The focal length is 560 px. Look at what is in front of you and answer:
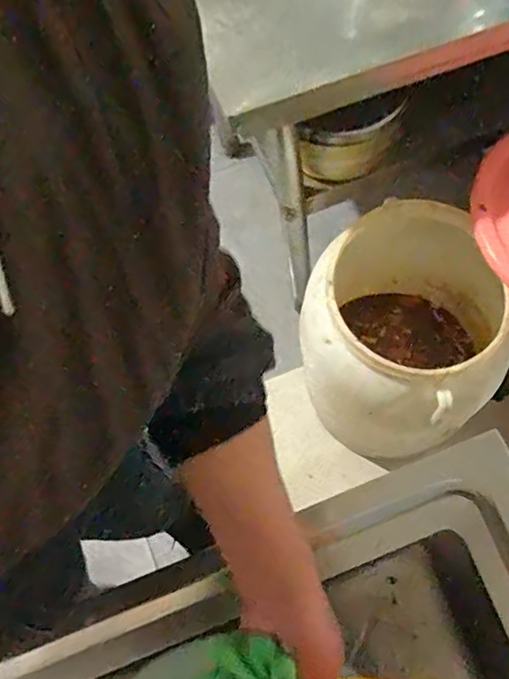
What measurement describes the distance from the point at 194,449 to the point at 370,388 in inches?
21.46

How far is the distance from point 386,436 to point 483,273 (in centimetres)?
40.3

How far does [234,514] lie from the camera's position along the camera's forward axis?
0.41 m

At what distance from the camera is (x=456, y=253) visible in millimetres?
1098

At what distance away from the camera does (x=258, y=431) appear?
41.1 cm

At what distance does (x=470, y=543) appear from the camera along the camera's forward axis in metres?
0.47

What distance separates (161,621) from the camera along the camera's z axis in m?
0.49

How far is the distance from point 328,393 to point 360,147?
42.1 centimetres

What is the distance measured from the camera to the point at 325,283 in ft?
2.99

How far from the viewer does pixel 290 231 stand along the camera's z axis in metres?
1.09

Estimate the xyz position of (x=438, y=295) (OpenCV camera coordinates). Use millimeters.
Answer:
(406, -88, 1197)

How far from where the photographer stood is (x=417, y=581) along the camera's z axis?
2.110 feet

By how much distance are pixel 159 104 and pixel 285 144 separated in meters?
0.69

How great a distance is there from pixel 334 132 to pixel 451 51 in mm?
201

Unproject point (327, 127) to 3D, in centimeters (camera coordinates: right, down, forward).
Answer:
(11.9, -30.7, 89.5)

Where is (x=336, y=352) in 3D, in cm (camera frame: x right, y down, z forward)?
(13.8, 2.6, 90.3)

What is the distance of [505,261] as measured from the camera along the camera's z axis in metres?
0.82

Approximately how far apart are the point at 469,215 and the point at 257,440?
645 millimetres
